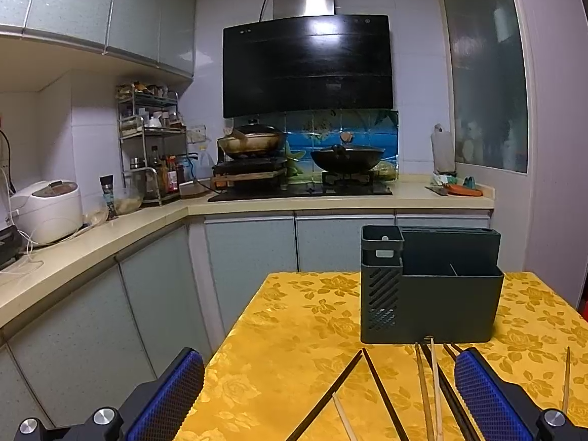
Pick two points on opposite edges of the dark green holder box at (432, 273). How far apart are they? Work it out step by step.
Physical size ≈ 15.7 cm
Edge pixels: (432, 228), (432, 336)
Size in the image = 336 − 228 = 108 px
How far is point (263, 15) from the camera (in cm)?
126.6
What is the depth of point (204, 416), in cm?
32.0
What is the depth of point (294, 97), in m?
1.342
